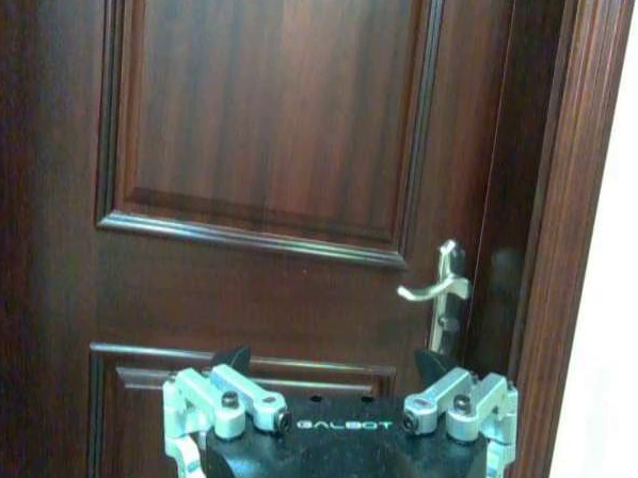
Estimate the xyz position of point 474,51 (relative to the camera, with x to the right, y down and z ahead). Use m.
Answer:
(0.236, -0.213, 0.528)

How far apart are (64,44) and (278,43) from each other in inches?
10.60

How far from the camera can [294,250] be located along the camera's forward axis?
0.511 meters

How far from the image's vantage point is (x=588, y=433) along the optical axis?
519 mm

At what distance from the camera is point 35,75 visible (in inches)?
16.97

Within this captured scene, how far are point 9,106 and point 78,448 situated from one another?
0.354 m

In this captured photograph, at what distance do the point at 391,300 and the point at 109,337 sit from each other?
41.1cm

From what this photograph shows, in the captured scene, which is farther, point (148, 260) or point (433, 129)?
point (433, 129)

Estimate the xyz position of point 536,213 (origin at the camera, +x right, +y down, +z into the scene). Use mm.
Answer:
(290, -25, 463)

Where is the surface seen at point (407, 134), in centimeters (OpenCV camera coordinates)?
(13.3, -11.8, 52.4)

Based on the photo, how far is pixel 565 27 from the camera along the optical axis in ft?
1.474

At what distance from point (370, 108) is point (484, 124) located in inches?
7.27

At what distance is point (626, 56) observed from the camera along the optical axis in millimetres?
472

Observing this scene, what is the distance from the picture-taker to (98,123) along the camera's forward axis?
0.451 metres

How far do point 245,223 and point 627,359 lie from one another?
0.582 metres

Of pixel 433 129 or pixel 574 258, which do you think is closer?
pixel 574 258

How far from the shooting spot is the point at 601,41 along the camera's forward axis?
437 mm

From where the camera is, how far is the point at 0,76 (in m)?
0.422

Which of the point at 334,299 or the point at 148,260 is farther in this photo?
the point at 334,299

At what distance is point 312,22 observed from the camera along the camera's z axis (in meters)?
0.486

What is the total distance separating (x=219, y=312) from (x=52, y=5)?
1.166 ft
